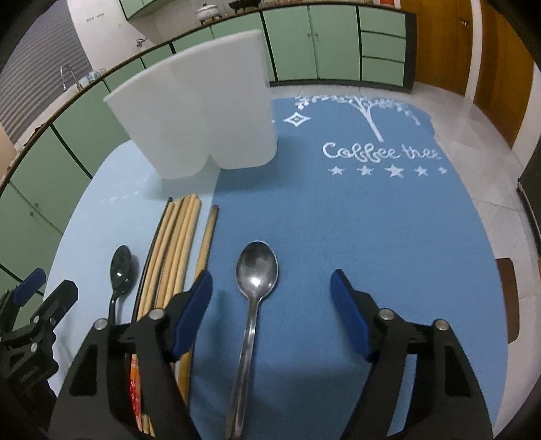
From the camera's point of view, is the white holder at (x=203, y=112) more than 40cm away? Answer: no
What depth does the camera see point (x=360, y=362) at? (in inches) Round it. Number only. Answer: 4
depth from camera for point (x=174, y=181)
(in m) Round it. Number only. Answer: 0.21
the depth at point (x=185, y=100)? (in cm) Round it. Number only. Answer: 13
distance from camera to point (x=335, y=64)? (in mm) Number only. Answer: 1255
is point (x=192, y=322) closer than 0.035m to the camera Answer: no
